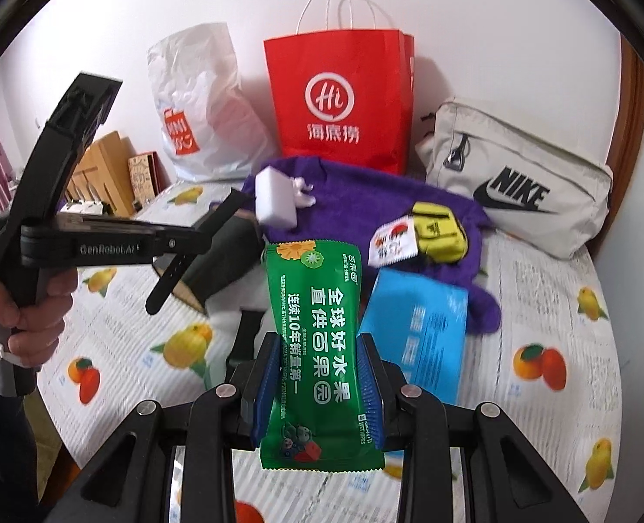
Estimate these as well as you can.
The spot at pixel (290, 415) is at a depth of 9.8 cm.
The spot at pixel (497, 385) is at a depth of 19.6 cm.
The spot at pixel (338, 367) is at a depth of 10.8 cm.
